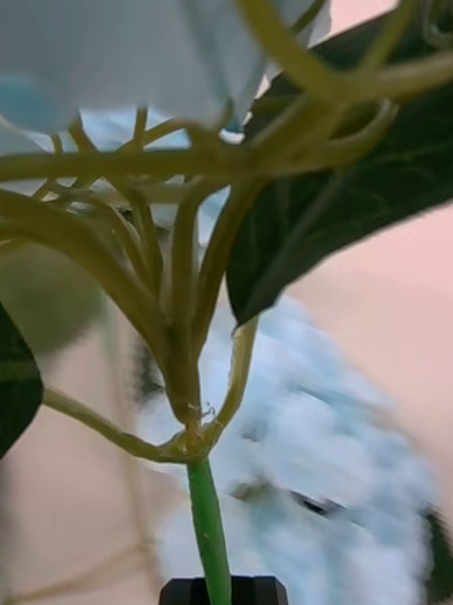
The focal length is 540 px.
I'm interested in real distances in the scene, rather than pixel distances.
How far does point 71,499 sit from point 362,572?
193 mm

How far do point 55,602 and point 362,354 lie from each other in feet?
0.815

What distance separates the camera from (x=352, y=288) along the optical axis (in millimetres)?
297

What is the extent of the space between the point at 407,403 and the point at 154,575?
0.179 m

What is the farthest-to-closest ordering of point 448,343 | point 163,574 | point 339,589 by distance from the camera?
1. point 163,574
2. point 448,343
3. point 339,589

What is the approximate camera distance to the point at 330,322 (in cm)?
29.9

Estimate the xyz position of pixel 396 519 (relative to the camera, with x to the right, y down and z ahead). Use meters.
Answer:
(0.076, 0.097, 0.236)

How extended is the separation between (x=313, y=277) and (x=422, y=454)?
0.362 ft

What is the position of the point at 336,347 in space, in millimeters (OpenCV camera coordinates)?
(60, 25, 295)

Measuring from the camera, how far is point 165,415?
0.226 m

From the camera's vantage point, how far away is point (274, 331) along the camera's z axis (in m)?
0.239

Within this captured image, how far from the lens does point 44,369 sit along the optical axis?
348mm

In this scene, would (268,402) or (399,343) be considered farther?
(399,343)

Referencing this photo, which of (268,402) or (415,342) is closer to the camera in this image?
(268,402)

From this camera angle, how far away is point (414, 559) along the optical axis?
0.247m

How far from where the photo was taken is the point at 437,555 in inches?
10.66

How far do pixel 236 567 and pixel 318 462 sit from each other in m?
0.050

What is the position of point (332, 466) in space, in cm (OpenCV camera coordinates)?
(4.1, 6.3, 20.5)

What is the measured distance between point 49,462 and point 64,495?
2.3cm

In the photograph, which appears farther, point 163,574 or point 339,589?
point 163,574

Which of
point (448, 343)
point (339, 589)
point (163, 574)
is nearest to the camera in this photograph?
point (339, 589)

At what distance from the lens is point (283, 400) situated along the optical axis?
8.34 inches

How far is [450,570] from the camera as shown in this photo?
26.8 centimetres
